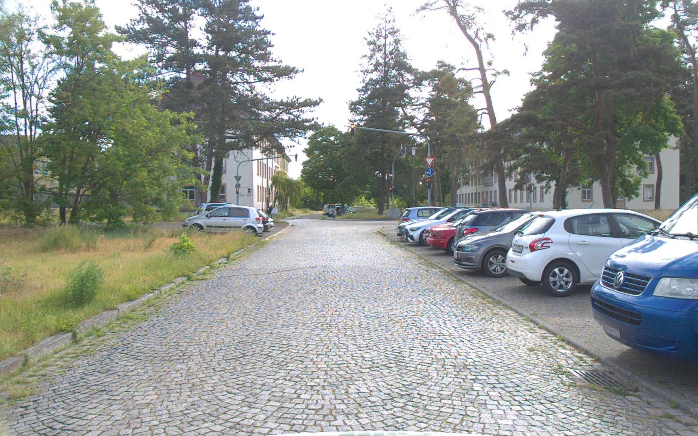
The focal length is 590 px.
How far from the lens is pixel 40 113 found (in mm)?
28883

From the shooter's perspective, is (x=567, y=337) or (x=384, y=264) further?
(x=384, y=264)

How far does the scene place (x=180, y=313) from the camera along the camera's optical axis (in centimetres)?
867

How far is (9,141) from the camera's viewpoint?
88.9 feet

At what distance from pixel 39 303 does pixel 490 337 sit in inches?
238

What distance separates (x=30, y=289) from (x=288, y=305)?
4.01m

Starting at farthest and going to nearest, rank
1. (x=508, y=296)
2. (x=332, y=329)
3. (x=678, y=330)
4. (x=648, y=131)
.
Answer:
(x=648, y=131)
(x=508, y=296)
(x=332, y=329)
(x=678, y=330)

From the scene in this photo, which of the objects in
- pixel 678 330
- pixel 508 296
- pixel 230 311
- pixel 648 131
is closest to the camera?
pixel 678 330

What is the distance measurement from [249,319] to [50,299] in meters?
2.85

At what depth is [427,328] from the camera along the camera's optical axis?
7330 millimetres

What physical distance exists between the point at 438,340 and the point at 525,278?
19.0 feet

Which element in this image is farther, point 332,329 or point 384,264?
point 384,264

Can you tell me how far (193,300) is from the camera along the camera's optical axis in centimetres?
986

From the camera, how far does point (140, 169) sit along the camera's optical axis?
989 inches

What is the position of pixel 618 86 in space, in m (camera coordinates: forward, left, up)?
(27.65, -12.43, 5.74)

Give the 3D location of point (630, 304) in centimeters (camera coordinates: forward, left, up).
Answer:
(557, -261, -82)

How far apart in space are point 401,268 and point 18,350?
9803mm

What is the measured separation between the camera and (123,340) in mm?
6964

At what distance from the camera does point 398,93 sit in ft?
221

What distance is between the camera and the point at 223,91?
1726 inches

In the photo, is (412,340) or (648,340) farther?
(412,340)

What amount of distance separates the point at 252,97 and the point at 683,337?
1823 inches

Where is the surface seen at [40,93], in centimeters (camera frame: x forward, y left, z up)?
(2764, 1480, 544)
